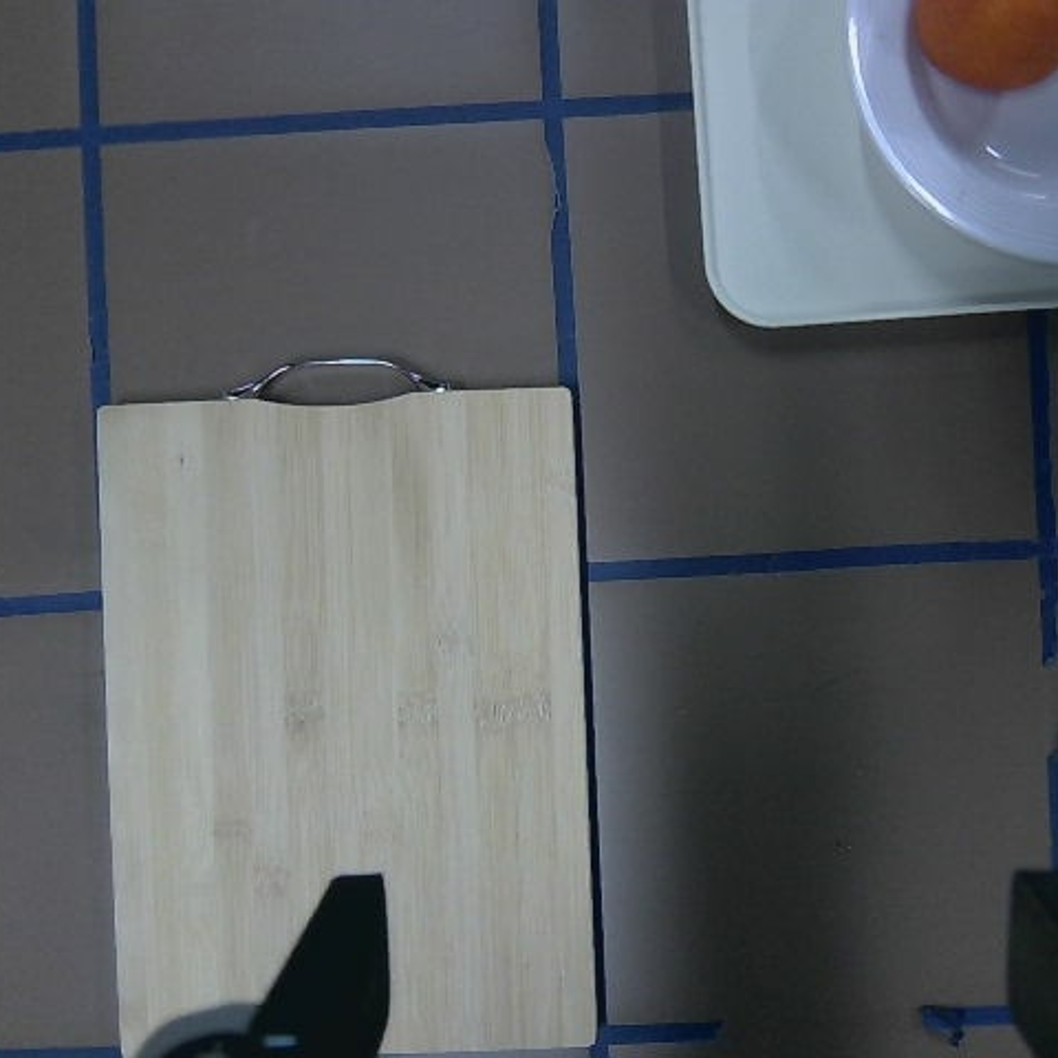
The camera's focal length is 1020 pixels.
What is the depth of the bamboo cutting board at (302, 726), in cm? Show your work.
Real size ≈ 24.4 cm
Opposite edges: (108, 734), (583, 716)
Size in the image = sqrt((583 - 108)^2 + (734 - 716)^2) = 475 px
Depth = focal length * real size / size in the image = 1020 * 24.4 / 475 = 52.4 cm
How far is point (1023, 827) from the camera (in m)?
0.518
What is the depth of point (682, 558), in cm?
52.4
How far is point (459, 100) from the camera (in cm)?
52.5
